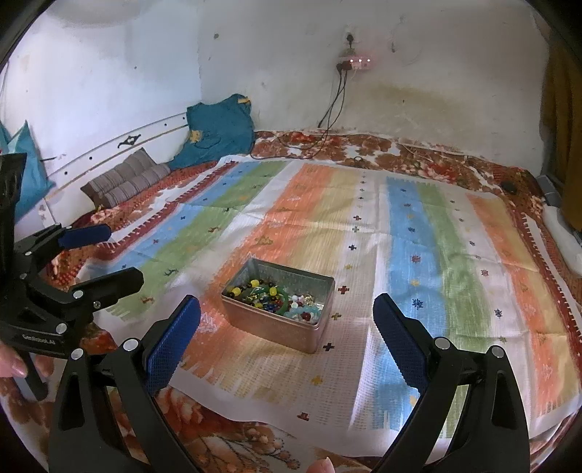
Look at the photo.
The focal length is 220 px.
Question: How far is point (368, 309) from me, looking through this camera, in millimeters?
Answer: 315 mm

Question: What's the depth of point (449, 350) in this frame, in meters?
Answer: 0.061 m

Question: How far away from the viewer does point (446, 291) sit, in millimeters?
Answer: 339 mm

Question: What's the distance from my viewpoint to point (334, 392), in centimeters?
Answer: 21.7 cm

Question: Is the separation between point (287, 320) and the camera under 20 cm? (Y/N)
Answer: N

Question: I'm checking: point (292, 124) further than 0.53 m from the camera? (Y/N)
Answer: Y

